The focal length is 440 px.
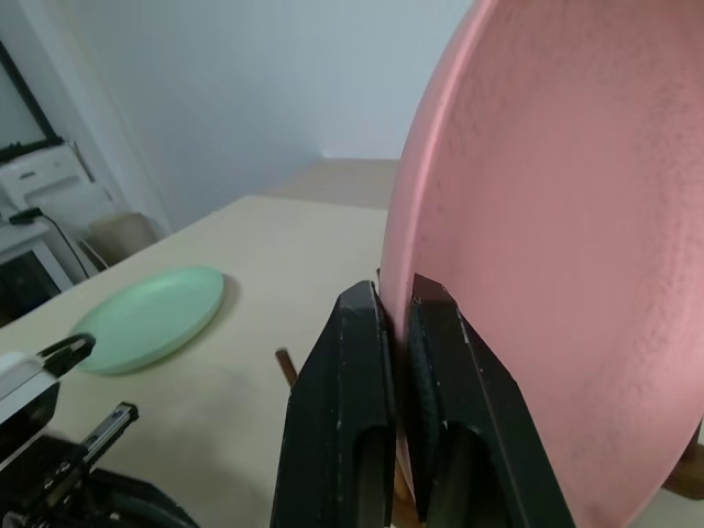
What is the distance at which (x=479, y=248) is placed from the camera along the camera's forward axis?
0.113 m

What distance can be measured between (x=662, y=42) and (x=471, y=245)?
3.73 inches

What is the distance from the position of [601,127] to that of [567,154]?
0.019 metres

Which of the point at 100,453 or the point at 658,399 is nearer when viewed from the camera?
the point at 658,399

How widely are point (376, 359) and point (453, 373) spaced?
12mm

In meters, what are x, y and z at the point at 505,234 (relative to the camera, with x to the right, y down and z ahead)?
(0.044, -0.008, 0.118)

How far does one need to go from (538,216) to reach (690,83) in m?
0.078

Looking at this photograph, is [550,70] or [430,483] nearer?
[430,483]

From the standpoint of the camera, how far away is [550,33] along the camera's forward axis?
110mm

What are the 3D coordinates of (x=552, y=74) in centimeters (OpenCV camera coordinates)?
(5.7, -5.2, 11.8)

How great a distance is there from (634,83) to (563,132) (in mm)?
36

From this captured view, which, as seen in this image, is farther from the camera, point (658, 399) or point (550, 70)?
point (658, 399)

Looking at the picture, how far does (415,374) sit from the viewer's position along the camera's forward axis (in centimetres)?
7.0

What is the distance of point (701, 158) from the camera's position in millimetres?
168

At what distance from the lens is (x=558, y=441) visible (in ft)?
0.453

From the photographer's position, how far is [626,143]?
0.144 meters

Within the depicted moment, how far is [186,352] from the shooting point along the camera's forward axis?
1.509 feet

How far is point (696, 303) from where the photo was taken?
0.168m

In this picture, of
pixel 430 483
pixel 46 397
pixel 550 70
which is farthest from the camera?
pixel 46 397

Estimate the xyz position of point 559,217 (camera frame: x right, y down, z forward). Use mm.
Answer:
(65, -14, 131)

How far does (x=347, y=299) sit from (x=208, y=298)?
19.39 inches

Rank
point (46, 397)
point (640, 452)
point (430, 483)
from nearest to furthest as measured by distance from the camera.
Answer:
point (430, 483) → point (640, 452) → point (46, 397)

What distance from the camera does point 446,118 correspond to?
73 mm
